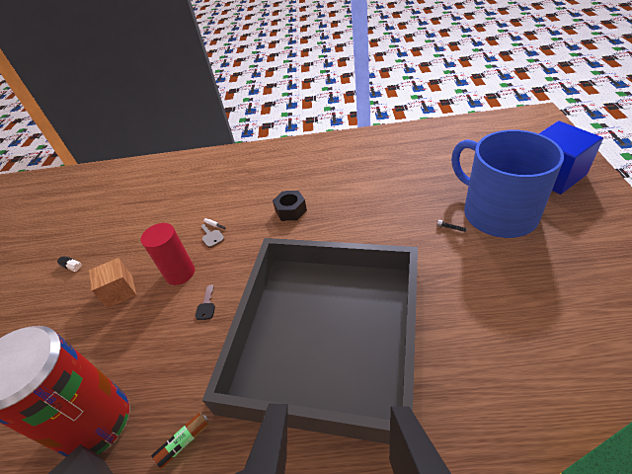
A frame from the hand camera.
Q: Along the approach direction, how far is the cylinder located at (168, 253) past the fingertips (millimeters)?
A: 295 mm.
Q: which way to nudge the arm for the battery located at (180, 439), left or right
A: Left.
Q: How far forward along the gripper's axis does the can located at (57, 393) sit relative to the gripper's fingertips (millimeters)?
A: 140 mm.
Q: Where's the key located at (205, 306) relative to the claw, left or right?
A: Left.
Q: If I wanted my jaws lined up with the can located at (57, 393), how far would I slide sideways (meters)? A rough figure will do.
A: Left: 0.20 m.
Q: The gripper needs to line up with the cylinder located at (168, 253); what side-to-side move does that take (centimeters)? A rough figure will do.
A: Left: 17 cm.
